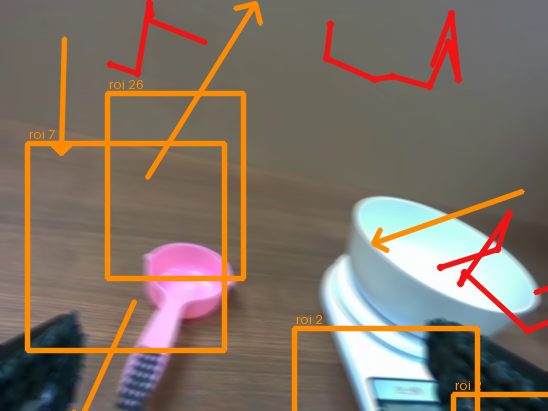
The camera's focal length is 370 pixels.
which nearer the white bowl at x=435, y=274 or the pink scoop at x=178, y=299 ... pink scoop
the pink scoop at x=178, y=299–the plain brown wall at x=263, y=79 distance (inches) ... 15
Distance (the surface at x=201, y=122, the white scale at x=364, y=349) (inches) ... 16
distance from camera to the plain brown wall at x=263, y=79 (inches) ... 22
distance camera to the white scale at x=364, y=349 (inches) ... 12
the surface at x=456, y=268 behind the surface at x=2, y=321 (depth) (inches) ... 5
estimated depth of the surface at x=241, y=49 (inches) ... 21
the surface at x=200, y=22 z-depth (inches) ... 20
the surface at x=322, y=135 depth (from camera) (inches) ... 25
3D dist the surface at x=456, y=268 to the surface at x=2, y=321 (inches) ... 16
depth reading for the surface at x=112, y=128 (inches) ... 22
